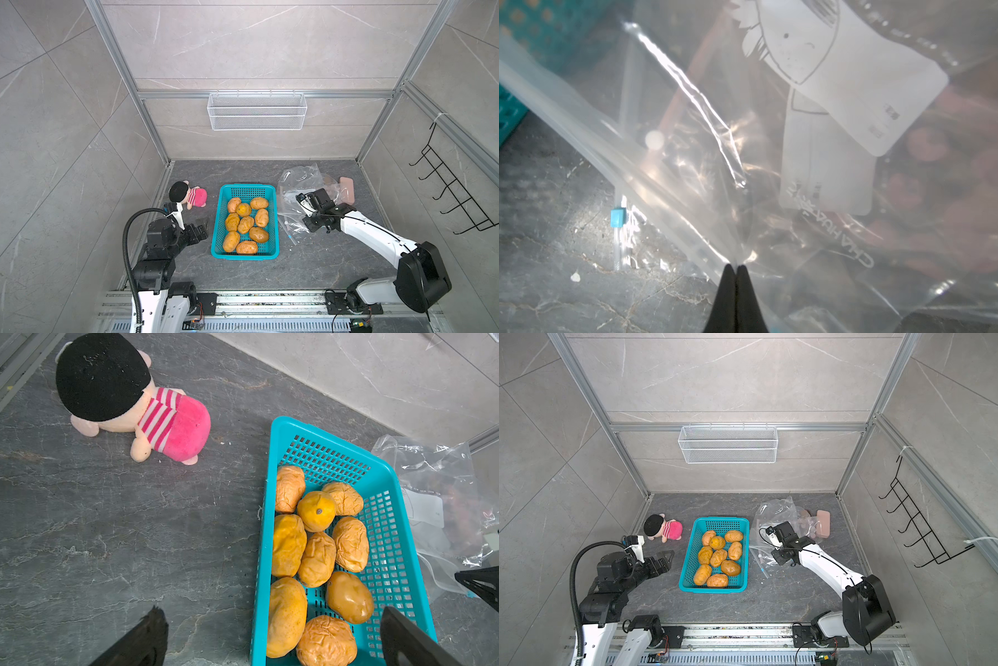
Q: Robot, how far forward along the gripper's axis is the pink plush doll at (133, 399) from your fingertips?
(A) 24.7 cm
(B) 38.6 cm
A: (A) 24.7 cm
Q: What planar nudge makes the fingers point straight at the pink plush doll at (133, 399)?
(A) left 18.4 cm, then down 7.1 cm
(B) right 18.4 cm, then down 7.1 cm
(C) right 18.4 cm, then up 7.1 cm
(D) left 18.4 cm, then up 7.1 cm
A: (D) left 18.4 cm, then up 7.1 cm
